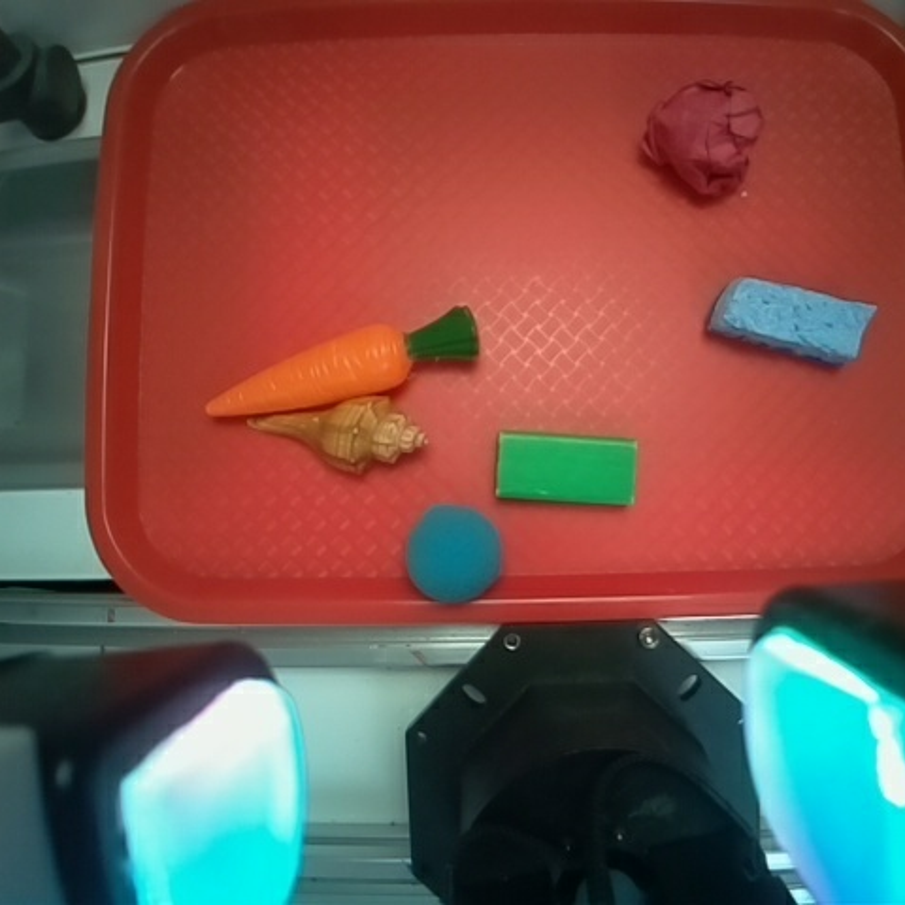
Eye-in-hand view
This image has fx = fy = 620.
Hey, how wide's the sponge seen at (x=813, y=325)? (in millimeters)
28 mm
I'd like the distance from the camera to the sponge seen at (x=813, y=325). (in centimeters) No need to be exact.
27 cm
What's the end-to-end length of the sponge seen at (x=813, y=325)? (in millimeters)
69 mm
